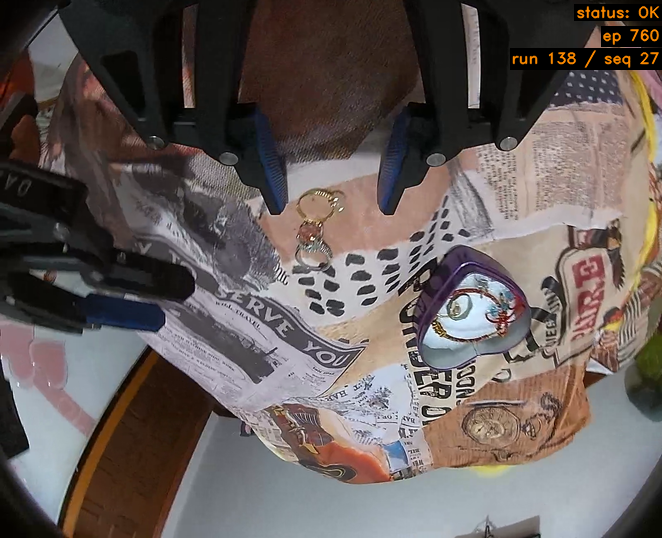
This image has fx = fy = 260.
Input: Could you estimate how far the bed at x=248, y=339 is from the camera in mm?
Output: Looking through the camera, the bed at x=248, y=339 is about 209 millimetres away.
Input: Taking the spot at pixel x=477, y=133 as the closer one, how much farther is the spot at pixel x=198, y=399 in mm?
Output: Depth-wise, the spot at pixel x=198, y=399 exceeds the spot at pixel x=477, y=133 by 1604 millimetres.
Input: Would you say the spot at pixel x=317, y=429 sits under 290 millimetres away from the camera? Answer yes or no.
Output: No
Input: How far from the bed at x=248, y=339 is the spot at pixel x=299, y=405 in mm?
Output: The direct distance between the spot at pixel x=299, y=405 and the bed at x=248, y=339 works out to 192 millimetres.
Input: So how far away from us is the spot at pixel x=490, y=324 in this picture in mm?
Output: Looking through the camera, the spot at pixel x=490, y=324 is about 170 millimetres away.
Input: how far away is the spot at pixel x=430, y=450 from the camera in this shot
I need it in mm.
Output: The camera is separated from the spot at pixel x=430, y=450 by 475 millimetres.
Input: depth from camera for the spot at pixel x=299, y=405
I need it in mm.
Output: The spot at pixel x=299, y=405 lies at roughly 338 millimetres from the camera.
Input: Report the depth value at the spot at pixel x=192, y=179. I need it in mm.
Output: The distance between the lens and the spot at pixel x=192, y=179 is 112 millimetres.
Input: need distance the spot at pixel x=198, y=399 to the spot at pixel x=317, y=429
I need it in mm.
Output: The segment joining the spot at pixel x=198, y=399 and the spot at pixel x=317, y=429 has a length of 1776 millimetres.
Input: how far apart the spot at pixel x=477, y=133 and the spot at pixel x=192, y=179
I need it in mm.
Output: distance from the spot at pixel x=477, y=133 to the spot at pixel x=192, y=179 is roughly 129 millimetres
